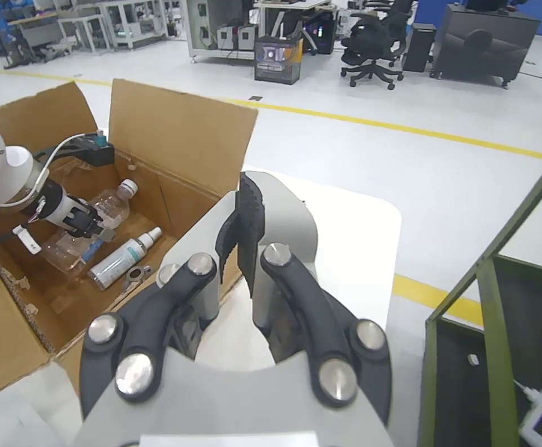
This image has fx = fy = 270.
Input: Identify whichever of the spot at pixel column 58, row 234 and the spot at pixel column 442, row 173 lies farther from the camera.
Output: spot at pixel column 442, row 173
Input: Distance from camera to the spot at pixel column 50, row 36: does it exceed 2 m? Write 1 for yes and 0 for no.
Output: 1
Input: What is the direct line distance between the spot at pixel column 442, row 173 and the spot at pixel column 428, row 154? (Unit: metres) Round it. Just the number.
Output: 0.2
